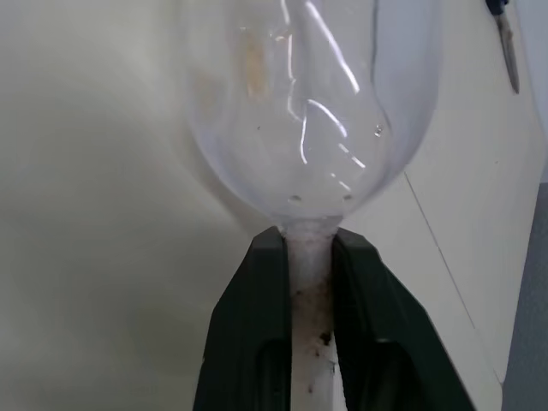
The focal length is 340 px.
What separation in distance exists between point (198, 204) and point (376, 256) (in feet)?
0.182

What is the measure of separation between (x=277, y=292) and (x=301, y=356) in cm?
2.4

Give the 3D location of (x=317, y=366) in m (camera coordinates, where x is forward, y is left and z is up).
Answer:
(0.079, -0.011, -0.038)

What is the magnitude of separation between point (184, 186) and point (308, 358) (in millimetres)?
59

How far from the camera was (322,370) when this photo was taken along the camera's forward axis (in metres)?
0.080

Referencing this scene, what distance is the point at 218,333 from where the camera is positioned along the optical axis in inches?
2.43

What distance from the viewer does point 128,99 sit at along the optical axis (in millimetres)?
94

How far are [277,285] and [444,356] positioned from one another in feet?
0.107

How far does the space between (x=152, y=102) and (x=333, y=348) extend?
0.273 ft

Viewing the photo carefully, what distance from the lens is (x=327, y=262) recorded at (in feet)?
0.267

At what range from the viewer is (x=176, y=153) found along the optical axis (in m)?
0.101

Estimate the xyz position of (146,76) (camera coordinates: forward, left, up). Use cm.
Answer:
(9.8, 3.6, 3.7)

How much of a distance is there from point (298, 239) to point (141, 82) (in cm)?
6.3

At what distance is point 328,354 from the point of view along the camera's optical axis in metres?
0.080

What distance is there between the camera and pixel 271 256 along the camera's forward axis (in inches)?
2.86

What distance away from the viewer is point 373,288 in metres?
0.066

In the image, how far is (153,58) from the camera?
9.9cm

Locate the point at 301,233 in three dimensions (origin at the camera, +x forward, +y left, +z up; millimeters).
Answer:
(83, -8, -7)
